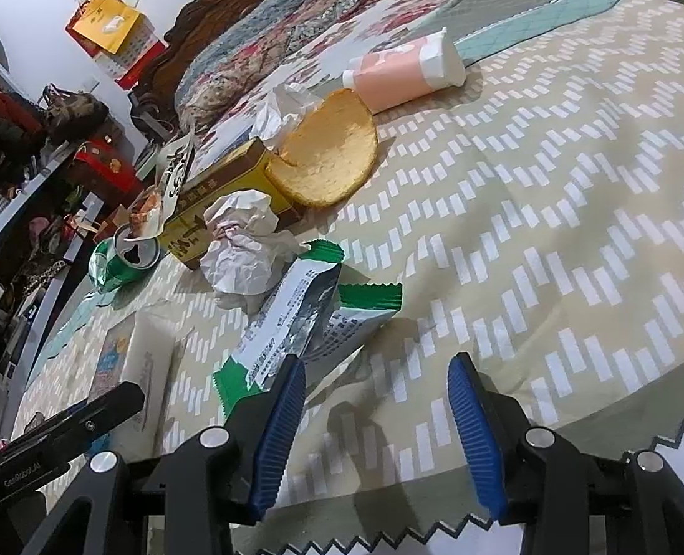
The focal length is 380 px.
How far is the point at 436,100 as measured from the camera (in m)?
0.248

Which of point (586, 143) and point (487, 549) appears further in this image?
point (586, 143)

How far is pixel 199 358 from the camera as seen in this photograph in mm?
223

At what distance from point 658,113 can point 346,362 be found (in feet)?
0.634

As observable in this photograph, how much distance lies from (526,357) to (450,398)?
0.029 metres

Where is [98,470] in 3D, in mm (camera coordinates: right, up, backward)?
(-53, -40, -62)

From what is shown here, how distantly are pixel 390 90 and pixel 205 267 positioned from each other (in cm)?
17.4

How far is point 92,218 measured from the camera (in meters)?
1.651

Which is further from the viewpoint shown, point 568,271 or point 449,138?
point 449,138

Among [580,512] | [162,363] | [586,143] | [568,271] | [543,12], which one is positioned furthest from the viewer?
[543,12]

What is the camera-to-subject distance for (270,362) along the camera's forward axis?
6.20 inches

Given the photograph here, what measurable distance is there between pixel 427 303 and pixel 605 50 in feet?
0.721

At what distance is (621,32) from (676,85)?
9.6 cm

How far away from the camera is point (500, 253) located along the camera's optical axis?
0.462 ft

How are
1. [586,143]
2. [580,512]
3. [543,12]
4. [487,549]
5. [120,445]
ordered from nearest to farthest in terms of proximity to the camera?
[580,512], [487,549], [586,143], [120,445], [543,12]

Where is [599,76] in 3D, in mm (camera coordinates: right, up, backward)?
(151, 122, -168)

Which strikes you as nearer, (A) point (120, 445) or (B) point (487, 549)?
(B) point (487, 549)

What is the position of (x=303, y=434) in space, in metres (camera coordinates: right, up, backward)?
(-0.016, -0.063, -0.146)

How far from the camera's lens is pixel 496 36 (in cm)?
28.2

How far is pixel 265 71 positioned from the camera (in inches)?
48.63

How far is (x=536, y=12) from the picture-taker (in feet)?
0.908

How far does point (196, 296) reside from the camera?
0.898 feet

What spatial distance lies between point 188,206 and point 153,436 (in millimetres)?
154
